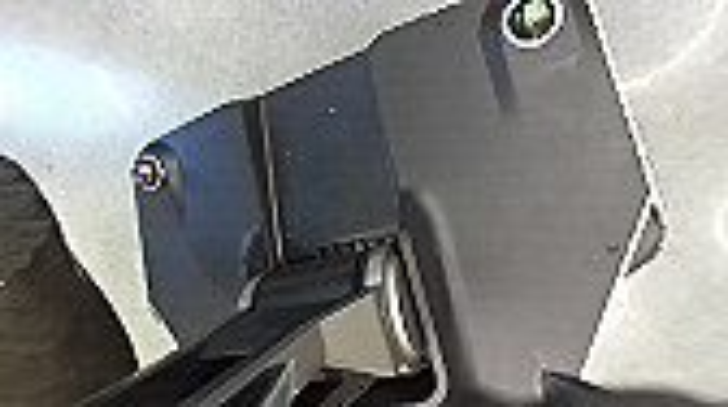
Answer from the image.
Q1. I want the depth gap: how far behind the spot at pixel (374, 270) is the spot at pixel (370, 184)?
A1. 12.9 centimeters.

Q2. Is it more than 20 centimeters from the camera to the spot at pixel (361, 361)?
A2. Yes.

Q3. Give the range difference of the spot at pixel (262, 71) relative to the spot at pixel (253, 248).
A3. 30.3 centimeters.

Q4. What is the Euclidean distance between the spot at pixel (361, 361) and the spot at pixel (253, 248)?
A4. 25.9 centimeters.

Q5. I want the one farther from the camera, the spot at pixel (448, 222) or the spot at pixel (41, 335).
A5. The spot at pixel (448, 222).

Q6. What's the distance between the spot at pixel (41, 335) and the spot at pixel (374, 270)?
A6. 25.4 centimeters.

Q7. Distance from the spot at pixel (448, 222) to the spot at pixel (262, 71)?
A7. 58.8 centimeters.

